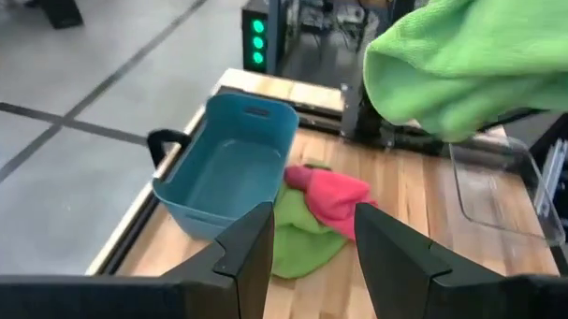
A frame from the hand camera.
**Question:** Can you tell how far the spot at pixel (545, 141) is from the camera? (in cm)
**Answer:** I'd estimate 60.8 cm.

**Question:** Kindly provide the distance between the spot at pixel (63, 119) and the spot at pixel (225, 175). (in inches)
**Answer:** Roughly 72.8 in.

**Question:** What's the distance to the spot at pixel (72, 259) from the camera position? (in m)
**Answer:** Roughly 1.313 m from the viewpoint.

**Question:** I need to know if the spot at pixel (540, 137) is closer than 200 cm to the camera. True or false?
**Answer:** True.

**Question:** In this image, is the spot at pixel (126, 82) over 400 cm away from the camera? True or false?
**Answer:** False.

